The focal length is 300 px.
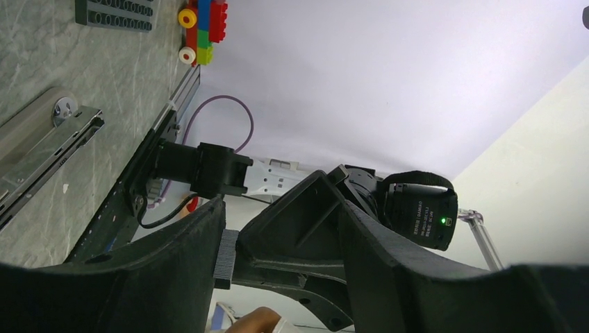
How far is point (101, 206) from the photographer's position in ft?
1.194

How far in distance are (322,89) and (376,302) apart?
68.8 centimetres

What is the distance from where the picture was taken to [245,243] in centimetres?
14.0

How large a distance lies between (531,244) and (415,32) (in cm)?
124.2

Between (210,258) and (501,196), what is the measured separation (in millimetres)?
1285

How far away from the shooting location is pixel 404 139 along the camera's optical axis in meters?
0.857

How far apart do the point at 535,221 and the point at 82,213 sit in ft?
5.005

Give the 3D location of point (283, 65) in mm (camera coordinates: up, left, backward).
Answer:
(236, 23, -686)

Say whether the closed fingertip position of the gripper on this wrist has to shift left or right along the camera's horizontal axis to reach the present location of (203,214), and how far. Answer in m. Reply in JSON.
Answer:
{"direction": "left", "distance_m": 0.029}

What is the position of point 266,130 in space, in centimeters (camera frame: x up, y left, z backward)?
(10.4, 7.5, -81.7)

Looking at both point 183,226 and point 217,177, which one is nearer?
point 183,226

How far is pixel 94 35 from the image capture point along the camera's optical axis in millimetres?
275

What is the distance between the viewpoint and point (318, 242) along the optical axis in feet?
0.571

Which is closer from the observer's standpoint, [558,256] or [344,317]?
[344,317]

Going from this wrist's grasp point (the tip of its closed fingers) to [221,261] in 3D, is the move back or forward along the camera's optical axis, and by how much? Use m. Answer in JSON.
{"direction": "back", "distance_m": 0.018}

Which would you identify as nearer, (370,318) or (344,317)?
(370,318)

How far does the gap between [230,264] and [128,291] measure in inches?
2.92

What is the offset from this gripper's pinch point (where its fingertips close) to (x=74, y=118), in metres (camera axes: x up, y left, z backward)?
(0.056, 0.165, -0.082)

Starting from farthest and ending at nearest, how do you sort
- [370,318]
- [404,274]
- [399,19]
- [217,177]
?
[399,19] → [217,177] → [370,318] → [404,274]

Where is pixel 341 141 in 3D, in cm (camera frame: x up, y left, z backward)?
(7.5, -13.5, -85.3)

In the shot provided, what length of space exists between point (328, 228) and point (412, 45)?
0.617 m

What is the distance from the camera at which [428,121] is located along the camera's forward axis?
81.3 centimetres

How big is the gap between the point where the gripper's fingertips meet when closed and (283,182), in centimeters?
37.6

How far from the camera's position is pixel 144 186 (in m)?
0.464

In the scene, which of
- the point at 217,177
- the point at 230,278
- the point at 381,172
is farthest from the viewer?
the point at 381,172

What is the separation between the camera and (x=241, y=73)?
2.307 ft

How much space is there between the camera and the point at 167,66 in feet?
1.591
